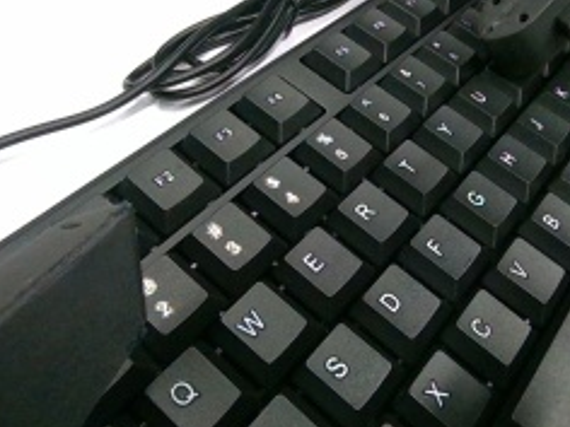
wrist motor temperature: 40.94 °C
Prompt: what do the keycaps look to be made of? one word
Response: Plastic

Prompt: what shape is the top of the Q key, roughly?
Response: roughly square

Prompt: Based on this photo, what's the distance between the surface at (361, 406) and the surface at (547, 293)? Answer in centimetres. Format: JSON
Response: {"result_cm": 5.3}

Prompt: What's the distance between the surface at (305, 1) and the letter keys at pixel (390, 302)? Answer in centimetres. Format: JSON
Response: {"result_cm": 12.5}

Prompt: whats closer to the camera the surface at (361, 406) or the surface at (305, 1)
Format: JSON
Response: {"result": "surface at (361, 406)"}

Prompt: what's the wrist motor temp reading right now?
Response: 40.94 °C

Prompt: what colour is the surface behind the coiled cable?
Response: The surface behind the cable is white.

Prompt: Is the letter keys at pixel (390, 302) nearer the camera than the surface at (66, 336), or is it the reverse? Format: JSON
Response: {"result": "surface at (66, 336)"}

